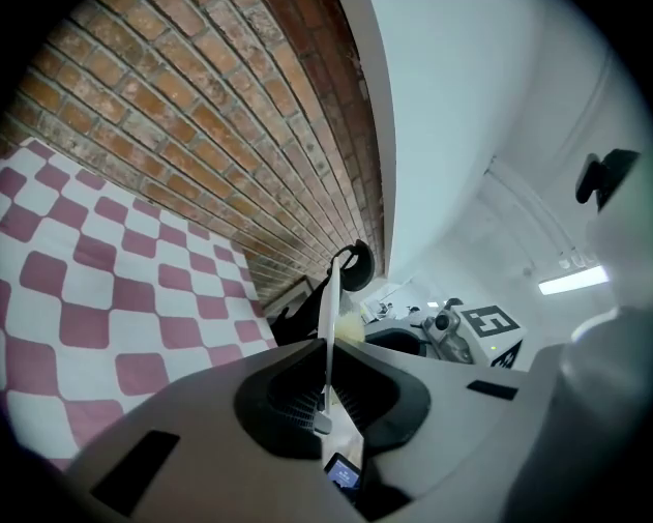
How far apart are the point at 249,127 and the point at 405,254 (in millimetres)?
1922

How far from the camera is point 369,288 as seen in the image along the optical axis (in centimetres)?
277.6

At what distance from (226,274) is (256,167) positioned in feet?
1.126

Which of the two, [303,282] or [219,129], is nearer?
[219,129]

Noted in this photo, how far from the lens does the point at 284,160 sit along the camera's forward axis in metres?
0.431

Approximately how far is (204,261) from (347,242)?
88.2cm

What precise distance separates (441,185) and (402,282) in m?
2.239

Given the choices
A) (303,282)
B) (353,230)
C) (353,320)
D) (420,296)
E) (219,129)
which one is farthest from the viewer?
(420,296)

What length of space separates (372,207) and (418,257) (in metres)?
2.246

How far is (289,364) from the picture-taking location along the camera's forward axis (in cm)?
7.4

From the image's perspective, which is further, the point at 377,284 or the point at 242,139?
the point at 377,284

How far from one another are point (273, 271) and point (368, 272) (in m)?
0.608

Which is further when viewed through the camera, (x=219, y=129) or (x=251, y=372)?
(x=219, y=129)

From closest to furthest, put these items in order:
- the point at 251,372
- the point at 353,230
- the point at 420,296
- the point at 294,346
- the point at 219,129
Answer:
1. the point at 251,372
2. the point at 294,346
3. the point at 219,129
4. the point at 353,230
5. the point at 420,296

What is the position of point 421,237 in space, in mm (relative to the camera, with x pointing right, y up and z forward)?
(1089, 273, 1624)

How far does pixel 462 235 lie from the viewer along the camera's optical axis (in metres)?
2.296

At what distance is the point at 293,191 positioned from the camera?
547 mm

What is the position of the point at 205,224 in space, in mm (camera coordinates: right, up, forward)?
(-411, 127, 446)

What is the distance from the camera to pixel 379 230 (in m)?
1.210

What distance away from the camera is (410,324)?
184 mm

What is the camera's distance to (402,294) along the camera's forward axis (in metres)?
3.066

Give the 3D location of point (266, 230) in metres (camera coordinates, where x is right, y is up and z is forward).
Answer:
(-0.253, 0.131, 0.628)

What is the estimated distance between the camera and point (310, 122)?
0.371 metres
